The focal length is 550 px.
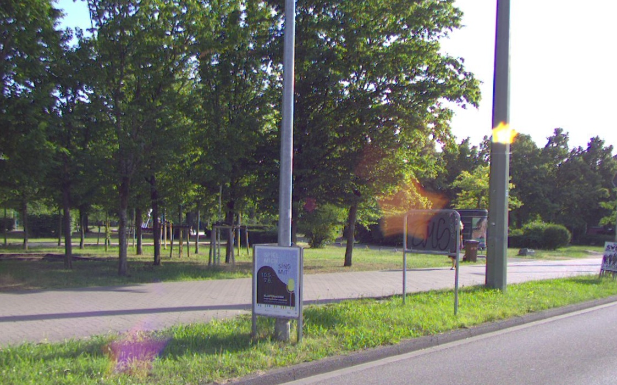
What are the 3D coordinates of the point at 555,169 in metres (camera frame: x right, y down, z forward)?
(28.41, -2.36, 69.05)

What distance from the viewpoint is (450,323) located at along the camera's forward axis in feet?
28.1

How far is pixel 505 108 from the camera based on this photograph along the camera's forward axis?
13446 mm

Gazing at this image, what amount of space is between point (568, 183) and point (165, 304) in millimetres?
69884

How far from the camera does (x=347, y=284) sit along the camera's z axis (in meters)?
12.7

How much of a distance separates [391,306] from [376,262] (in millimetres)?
11109

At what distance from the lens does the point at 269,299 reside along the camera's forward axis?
6855mm

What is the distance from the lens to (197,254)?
2308 centimetres

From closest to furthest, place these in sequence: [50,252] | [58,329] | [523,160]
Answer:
[58,329] < [50,252] < [523,160]

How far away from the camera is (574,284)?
14.9 meters

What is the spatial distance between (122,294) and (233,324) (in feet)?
9.94

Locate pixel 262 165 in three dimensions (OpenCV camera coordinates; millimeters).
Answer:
(-1450, -810, 16852)

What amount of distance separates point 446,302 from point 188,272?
6.18 metres

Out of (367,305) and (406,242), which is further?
(406,242)

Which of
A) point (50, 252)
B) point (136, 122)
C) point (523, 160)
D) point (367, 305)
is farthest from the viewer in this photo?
point (523, 160)

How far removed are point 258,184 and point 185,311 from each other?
38.3ft

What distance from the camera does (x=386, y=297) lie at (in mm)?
10504

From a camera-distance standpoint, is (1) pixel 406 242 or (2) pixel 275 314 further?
(1) pixel 406 242

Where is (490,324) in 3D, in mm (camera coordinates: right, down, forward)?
(2905, 2071, 9184)

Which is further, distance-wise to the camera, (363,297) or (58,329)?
(363,297)

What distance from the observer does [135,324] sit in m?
6.83

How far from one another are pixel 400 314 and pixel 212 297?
3197 mm

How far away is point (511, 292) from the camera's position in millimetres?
12812
